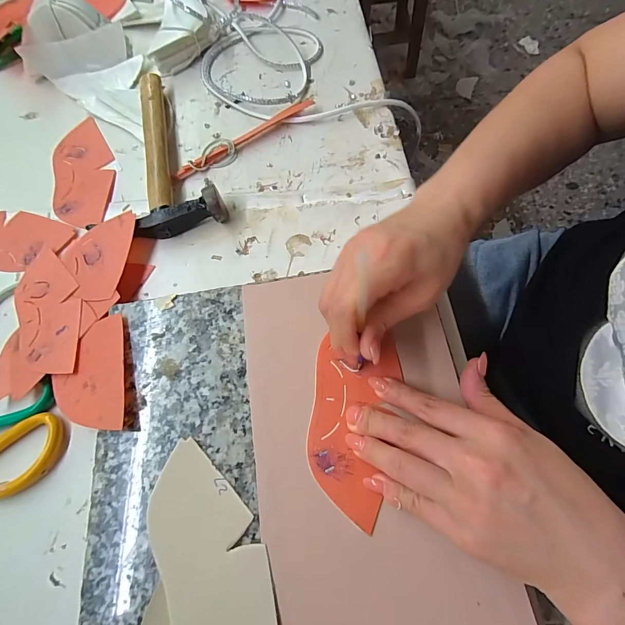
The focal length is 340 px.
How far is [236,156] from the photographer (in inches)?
15.38

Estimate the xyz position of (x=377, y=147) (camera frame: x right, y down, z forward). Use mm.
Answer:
(72, -183, 378)

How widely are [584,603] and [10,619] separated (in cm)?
36.3

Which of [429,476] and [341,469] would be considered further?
[341,469]

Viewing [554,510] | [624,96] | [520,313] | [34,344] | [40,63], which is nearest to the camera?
[554,510]

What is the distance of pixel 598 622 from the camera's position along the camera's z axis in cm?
16.2

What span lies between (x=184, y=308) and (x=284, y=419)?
129 millimetres

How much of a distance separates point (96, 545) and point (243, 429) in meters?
0.122

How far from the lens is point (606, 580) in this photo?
159 mm

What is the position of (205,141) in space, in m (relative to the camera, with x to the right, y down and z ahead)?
(-0.127, -0.204, 0.405)

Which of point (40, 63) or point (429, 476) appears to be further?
point (40, 63)

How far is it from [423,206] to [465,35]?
74.99 inches

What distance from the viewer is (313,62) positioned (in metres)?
0.440

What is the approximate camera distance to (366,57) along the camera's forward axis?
43.5 centimetres

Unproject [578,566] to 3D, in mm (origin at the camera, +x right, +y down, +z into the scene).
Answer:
(127, 121, 163)

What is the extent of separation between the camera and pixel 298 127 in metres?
0.401

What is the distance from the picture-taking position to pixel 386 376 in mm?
256

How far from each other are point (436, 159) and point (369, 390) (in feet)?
4.134

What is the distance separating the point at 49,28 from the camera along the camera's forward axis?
16.72 inches

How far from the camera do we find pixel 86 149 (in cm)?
41.4

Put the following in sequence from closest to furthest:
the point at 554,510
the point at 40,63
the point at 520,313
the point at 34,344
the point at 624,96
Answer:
1. the point at 554,510
2. the point at 624,96
3. the point at 34,344
4. the point at 520,313
5. the point at 40,63

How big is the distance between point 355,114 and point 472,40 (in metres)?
1.652
